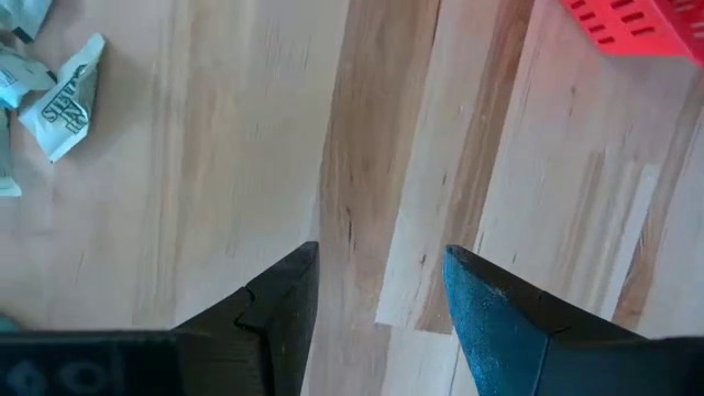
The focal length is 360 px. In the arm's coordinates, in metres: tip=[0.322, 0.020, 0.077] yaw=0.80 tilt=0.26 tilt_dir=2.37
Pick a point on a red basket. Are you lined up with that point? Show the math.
Red basket: pixel (631, 26)
Going straight down, the gripper lands at: (374, 223)
Gap right in the picture ≈ 0.101 m
Gap up in the picture ≈ 0.086 m
Picture right, in the arm's axes = (cos(yaw), sin(yaw)) = (cos(0.80), sin(0.80)) = (0.697, 0.717)
Picture up, in the arm's axes = (-sin(yaw), cos(yaw)) = (-0.717, 0.697)
Move = gap right · picture right + gap up · picture up = 0.101 · (0.697, 0.717) + 0.086 · (-0.717, 0.697) = (0.009, 0.132) m
Target = tip + move = (0.322, 0.020) + (0.009, 0.132) = (0.331, 0.152) m
Length of the move = √(0.009² + 0.132²) = 0.132 m
Lined up (within 0.02 m)? 0.132 ≥ 0.02, so no
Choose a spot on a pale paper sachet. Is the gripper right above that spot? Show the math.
Pale paper sachet: pixel (57, 117)
Going straight down, the gripper lands at: (374, 223)
Gap right in the picture ≈ -0.156 m
Gap up in the picture ≈ 0.055 m
Picture right, in the arm's axes = (cos(yaw), sin(yaw)) = (cos(0.80), sin(0.80)) = (0.697, 0.717)
Picture up, in the arm's axes = (-sin(yaw), cos(yaw)) = (-0.717, 0.697)
Move = gap right · picture right + gap up · picture up = -0.156 · (0.697, 0.717) + 0.055 · (-0.717, 0.697) = (-0.148, -0.074) m
Target = tip + move = (0.322, 0.020) + (-0.148, -0.074) = (0.174, -0.054) m
Length of the move = √((-0.148)² + (-0.074)²) = 0.165 m
Lined up (within 0.02 m)? 0.165 ≥ 0.02, so no
